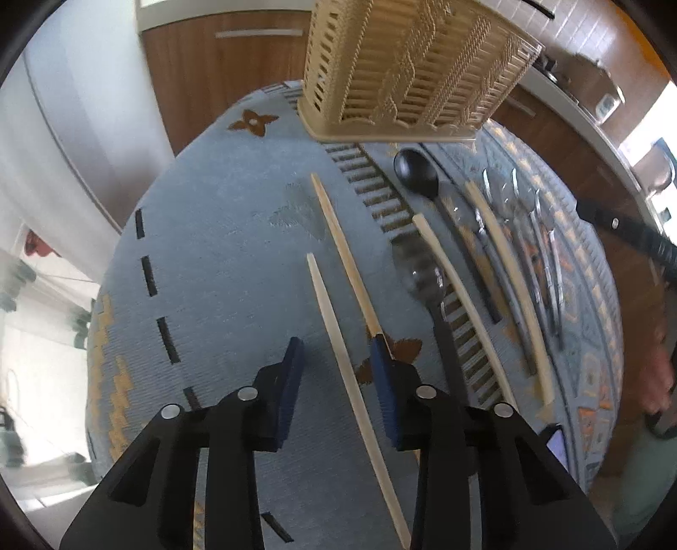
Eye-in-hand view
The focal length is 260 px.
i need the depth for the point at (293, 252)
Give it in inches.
5.7 inches.
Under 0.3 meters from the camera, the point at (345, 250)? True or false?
True.
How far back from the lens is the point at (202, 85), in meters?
0.326 meters.
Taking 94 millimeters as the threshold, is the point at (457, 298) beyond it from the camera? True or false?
True.
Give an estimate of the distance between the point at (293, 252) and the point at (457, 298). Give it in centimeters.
10.6 centimeters.
